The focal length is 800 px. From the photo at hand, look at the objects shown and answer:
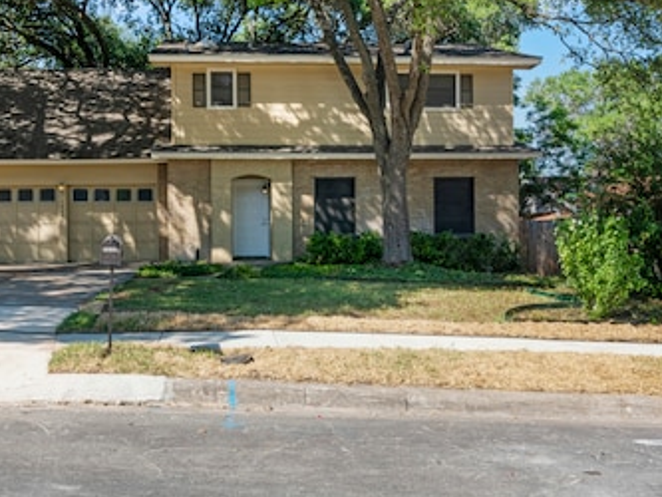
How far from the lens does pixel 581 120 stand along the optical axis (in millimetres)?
33801

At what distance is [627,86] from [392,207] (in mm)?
6167

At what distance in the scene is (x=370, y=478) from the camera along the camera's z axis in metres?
5.16

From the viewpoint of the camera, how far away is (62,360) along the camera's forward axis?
7929 millimetres

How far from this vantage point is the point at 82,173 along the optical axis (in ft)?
70.5

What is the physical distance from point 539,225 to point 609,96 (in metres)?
3.69

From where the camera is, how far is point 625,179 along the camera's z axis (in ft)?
42.0

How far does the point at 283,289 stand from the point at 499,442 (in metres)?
8.29

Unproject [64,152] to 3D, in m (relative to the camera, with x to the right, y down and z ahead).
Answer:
(-7.21, -2.61, 21.07)

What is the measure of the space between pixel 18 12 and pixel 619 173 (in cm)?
2340

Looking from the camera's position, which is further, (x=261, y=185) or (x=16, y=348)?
(x=261, y=185)

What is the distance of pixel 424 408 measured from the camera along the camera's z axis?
729 cm

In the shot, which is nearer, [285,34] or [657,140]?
[657,140]

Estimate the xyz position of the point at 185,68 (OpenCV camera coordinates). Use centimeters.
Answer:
(-389, -481, 2105)

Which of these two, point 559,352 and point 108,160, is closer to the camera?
point 559,352

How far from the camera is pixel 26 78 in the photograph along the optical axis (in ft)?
80.3

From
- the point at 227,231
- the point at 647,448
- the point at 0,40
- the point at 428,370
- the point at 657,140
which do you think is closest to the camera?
the point at 647,448

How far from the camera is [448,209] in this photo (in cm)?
2191

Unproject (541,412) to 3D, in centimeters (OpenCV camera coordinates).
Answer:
(188, 147, 735)

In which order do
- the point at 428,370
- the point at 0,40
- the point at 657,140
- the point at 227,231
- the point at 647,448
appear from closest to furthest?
the point at 647,448
the point at 428,370
the point at 657,140
the point at 227,231
the point at 0,40

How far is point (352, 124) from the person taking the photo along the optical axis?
71.0 feet

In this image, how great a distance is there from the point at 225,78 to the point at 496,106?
7.38m

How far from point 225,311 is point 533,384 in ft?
16.4
